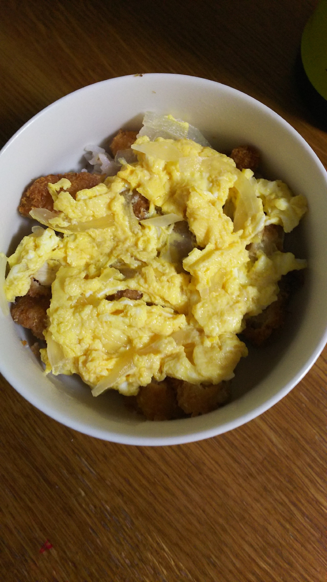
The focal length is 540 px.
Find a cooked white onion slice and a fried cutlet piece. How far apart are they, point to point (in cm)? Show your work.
Cooked white onion slice: at (72, 227), depth ≈ 24.8 cm
Fried cutlet piece: at (44, 196), depth ≈ 24.7 cm
Gap across the image ≈ 1.9 cm
Depth gap = 24.8 - 24.7 = 0.1 cm
Distance = √(gap across the image² + depth gap²) = √(1.9² + 0.1²) = 1.9 cm
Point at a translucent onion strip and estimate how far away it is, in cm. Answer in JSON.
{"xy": [129, 358], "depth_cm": 23.7}
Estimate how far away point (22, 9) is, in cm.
29.5
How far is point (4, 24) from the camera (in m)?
0.29
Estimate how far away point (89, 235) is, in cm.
24.9
